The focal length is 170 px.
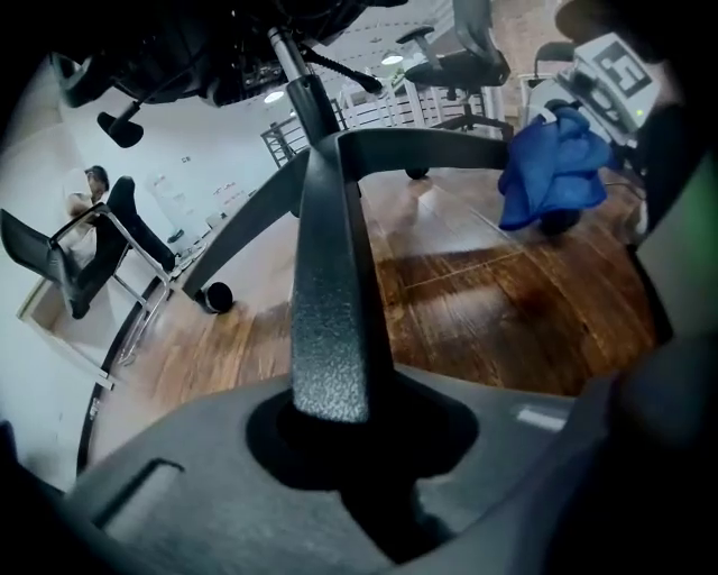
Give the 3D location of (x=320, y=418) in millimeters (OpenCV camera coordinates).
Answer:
(-17, 61, 64)

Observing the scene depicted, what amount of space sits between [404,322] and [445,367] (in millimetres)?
57

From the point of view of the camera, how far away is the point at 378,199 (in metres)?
0.40

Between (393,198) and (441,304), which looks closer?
(441,304)

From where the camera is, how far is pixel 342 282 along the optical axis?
0.298ft

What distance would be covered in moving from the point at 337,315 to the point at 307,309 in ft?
0.06

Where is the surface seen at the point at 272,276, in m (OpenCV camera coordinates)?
(-0.177, -0.015, 0.328)

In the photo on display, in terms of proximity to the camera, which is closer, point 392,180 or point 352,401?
point 352,401

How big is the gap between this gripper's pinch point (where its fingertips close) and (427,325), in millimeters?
75

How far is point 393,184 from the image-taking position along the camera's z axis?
17.93 inches

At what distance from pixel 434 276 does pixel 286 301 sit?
8.49 inches

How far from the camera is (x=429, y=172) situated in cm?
44.8

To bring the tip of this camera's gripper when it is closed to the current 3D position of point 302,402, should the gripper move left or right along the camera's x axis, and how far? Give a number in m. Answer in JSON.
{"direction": "left", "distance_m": 0.034}

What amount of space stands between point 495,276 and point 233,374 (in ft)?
1.15

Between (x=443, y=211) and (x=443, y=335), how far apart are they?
9.29 inches

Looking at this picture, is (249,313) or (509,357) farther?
(249,313)

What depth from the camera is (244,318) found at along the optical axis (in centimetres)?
26.3

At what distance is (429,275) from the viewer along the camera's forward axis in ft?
0.63

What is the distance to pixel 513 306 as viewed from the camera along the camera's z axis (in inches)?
5.11

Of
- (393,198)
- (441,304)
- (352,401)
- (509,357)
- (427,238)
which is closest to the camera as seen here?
(352,401)

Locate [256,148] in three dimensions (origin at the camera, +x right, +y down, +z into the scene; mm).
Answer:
(-1698, -2269, 2137)

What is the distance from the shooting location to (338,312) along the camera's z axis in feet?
0.27

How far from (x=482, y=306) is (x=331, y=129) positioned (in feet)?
0.88

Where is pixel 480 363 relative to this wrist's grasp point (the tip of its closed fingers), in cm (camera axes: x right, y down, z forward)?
(9.2, 1.1, 0.3)

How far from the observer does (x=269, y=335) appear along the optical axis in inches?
8.49

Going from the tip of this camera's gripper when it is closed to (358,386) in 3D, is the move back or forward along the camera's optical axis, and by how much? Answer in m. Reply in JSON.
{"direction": "back", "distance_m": 0.043}

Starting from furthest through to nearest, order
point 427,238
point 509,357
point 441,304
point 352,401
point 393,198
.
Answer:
point 393,198 → point 427,238 → point 441,304 → point 509,357 → point 352,401
